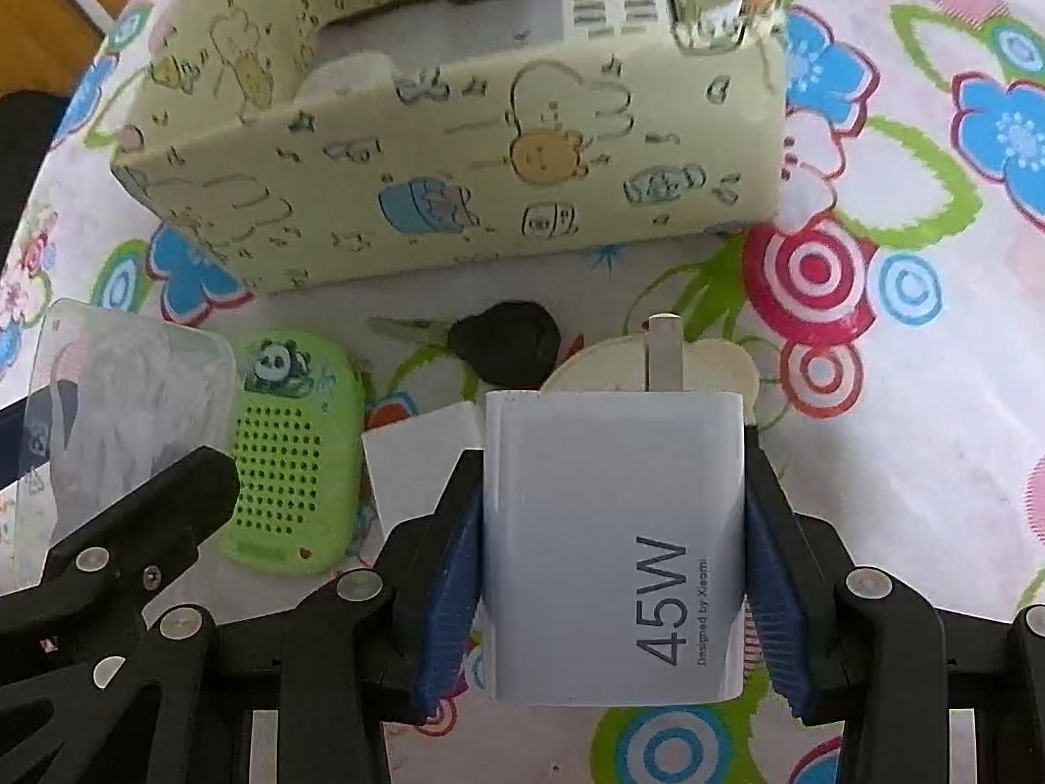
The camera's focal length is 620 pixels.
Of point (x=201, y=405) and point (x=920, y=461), point (x=201, y=405) is higher.
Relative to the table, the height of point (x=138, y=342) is 9.7cm.
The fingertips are 6.4cm off the table.
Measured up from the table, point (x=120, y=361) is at 9.8cm.
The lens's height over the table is 19.7cm.
